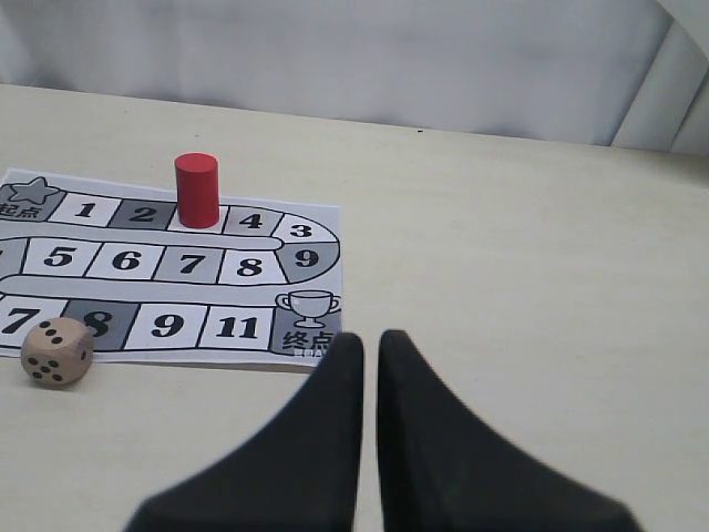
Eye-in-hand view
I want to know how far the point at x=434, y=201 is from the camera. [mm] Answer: 564
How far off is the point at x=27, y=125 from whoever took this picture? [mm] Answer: 580
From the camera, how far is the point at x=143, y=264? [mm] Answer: 419
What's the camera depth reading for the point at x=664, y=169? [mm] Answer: 716
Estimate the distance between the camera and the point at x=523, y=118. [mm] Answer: 724
